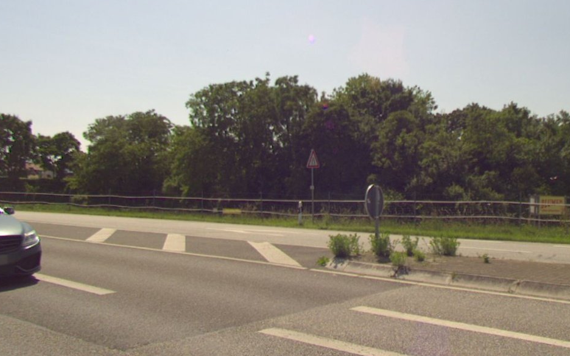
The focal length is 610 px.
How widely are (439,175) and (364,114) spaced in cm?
1685

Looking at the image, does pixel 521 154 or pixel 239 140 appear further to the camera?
pixel 239 140

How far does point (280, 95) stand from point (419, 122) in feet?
51.2

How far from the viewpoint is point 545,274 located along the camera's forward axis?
847cm

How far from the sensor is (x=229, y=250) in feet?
44.6

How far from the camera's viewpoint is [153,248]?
14.0m

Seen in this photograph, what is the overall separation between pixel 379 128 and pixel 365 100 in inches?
196

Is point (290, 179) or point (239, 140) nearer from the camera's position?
point (290, 179)

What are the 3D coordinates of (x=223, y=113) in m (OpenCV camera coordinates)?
(-6.43, -6.61, 64.83)

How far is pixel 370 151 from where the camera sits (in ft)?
200

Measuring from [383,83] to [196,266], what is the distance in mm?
63183

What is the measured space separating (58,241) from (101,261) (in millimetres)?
5045

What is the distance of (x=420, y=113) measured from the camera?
221 feet

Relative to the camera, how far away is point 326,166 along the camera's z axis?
60194 mm

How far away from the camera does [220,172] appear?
6590 cm

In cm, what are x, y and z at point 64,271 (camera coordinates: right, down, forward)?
(-370, 153, 1063)

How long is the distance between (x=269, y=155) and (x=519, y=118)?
2924 centimetres

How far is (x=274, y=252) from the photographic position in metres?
12.9

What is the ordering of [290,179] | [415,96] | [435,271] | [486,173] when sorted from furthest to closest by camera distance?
[415,96], [290,179], [486,173], [435,271]

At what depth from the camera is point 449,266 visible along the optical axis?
9381mm

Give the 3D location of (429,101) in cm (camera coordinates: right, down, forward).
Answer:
(1753, -897, 7223)

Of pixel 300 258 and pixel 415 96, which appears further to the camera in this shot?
pixel 415 96

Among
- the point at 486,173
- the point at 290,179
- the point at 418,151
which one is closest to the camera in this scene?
the point at 486,173
